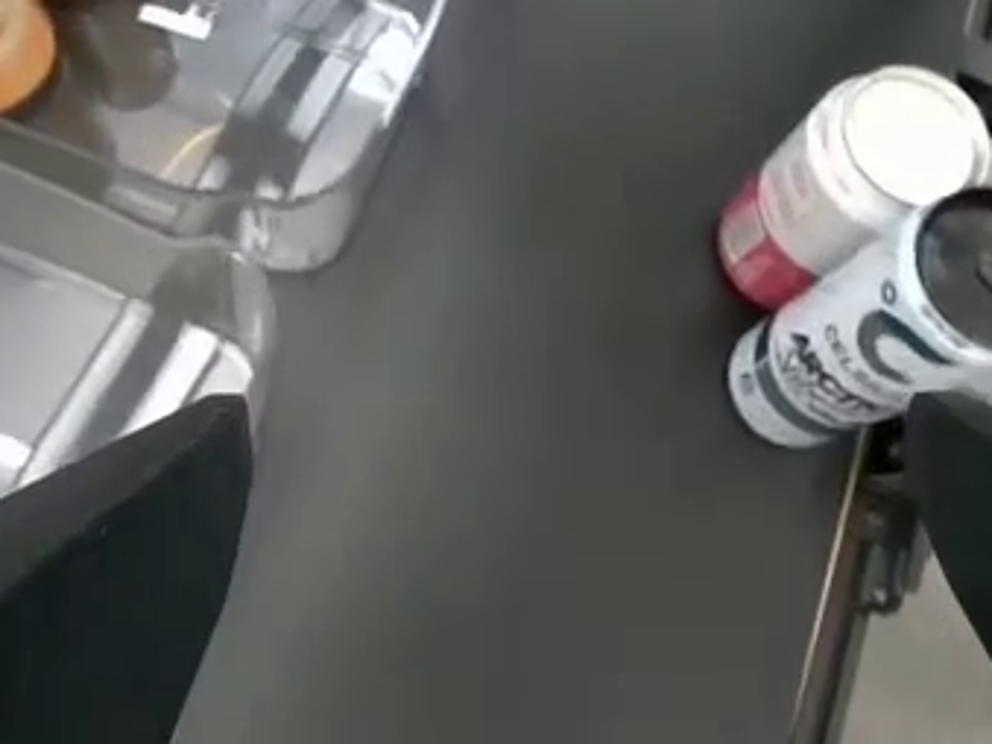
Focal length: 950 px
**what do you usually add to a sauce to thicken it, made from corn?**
cornstarch

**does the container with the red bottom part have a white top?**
yes, its top is white.

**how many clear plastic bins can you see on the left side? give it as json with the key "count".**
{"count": 2}

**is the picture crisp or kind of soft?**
kind of soft and blurry

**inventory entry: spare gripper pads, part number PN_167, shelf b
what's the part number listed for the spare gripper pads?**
PN_167

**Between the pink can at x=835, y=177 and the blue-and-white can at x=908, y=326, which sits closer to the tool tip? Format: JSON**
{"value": "blue-and-white can"}

